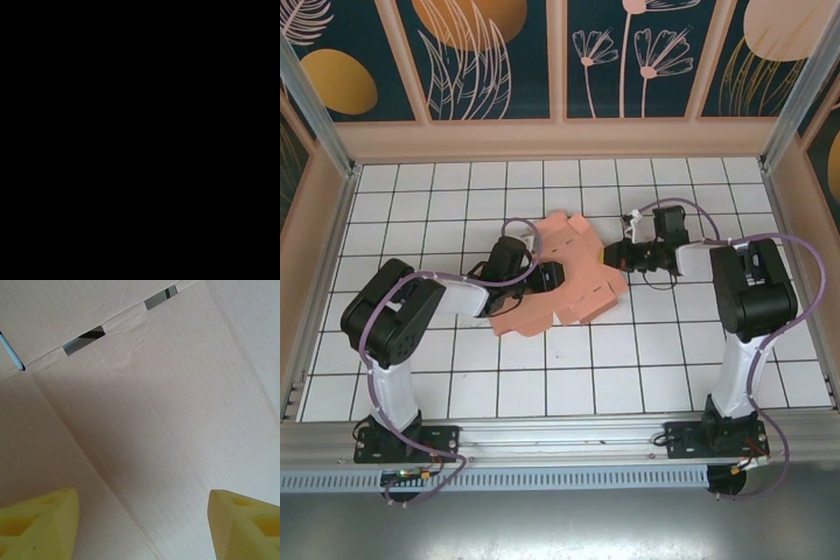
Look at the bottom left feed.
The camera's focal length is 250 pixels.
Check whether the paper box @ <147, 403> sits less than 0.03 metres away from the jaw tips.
No
